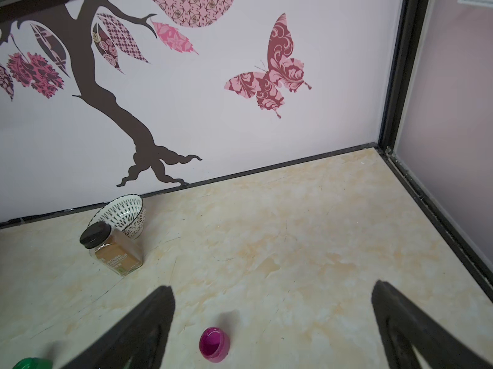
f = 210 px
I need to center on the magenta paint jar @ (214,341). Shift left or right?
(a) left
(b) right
(a)
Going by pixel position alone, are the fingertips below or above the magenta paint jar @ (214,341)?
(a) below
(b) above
(b)
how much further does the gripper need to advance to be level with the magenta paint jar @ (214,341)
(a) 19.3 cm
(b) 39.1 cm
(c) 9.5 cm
(c)
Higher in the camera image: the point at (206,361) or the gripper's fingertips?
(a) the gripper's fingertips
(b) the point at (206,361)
(a)
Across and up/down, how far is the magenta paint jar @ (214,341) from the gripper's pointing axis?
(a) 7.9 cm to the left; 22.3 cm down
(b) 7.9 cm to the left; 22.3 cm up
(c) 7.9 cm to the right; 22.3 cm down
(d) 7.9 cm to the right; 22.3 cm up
(a)
